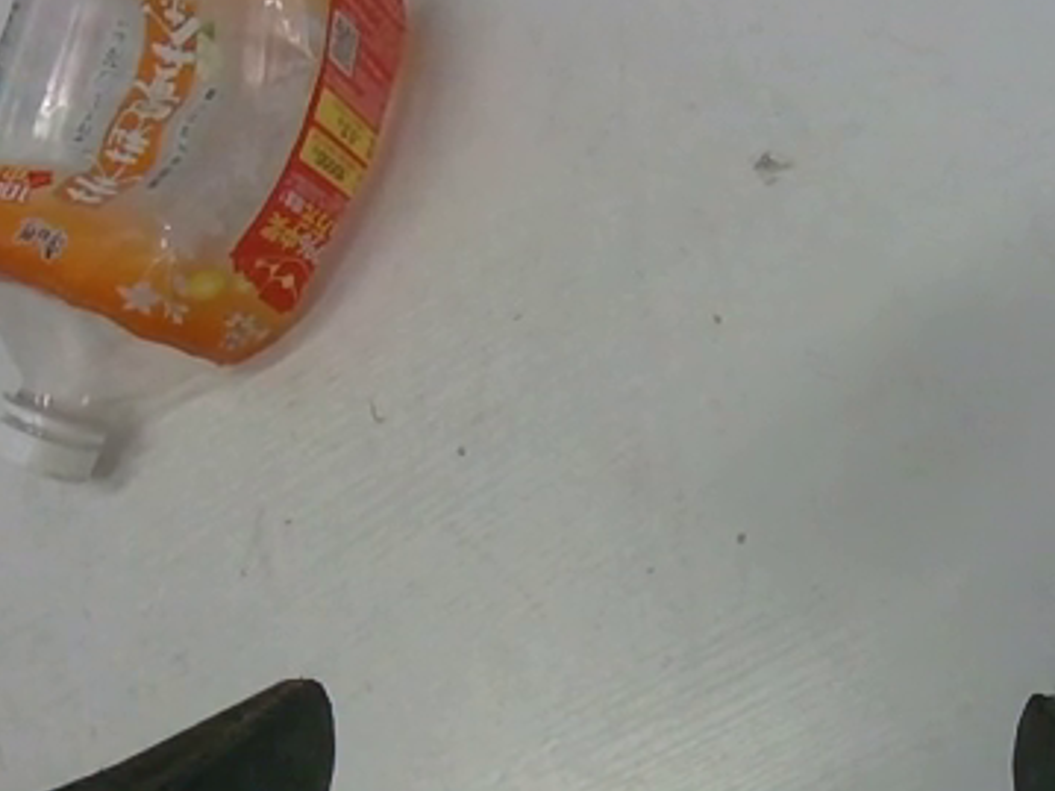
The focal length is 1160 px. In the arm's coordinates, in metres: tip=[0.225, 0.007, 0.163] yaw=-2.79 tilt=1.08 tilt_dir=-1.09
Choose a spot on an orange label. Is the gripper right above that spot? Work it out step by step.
Orange label: at (204, 1)
Spot straight below the gripper: (827, 765)
Gap right in the image ~ -0.172 m
Gap up in the image ~ 0.219 m
Image right, in the arm's axes = (cos(yaw), sin(yaw)) = (cos(-2.79), sin(-2.79)) = (-0.939, -0.344)
Image up, in the arm's axes = (-sin(yaw), cos(yaw)) = (0.344, -0.939)
Move = gap right * image right + gap up * image up = -0.172 * (-0.939, -0.344) + 0.219 * (0.344, -0.939) = (0.237, -0.146) m
Target = tip + move = (0.225, 0.007) + (0.237, -0.146) = (0.462, -0.139) m
Length of the move = sqrt(0.237**2 + (-0.146)**2) = 0.278 m
Lined up (within 0.02 m)? 0.278 >= 0.02, so no
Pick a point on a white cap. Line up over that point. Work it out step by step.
White cap: at (60, 445)
Spot straight below the gripper: (827, 765)
Gap right in the image ~ -0.234 m
Gap up in the image ~ 0.097 m
Image right, in the arm's axes = (cos(yaw), sin(yaw)) = (cos(-2.79), sin(-2.79)) = (-0.939, -0.344)
Image up, in the arm's axes = (-sin(yaw), cos(yaw)) = (0.344, -0.939)
Move = gap right * image right + gap up * image up = -0.234 * (-0.939, -0.344) + 0.097 * (0.344, -0.939) = (0.253, -0.011) m
Target = tip + move = (0.225, 0.007) + (0.253, -0.011) = (0.478, -0.004) m
Length of the move = sqrt(0.253**2 + (-0.011)**2) = 0.253 m
Lined up before the move (within 0.02 m)? 0.253 >= 0.02, so no
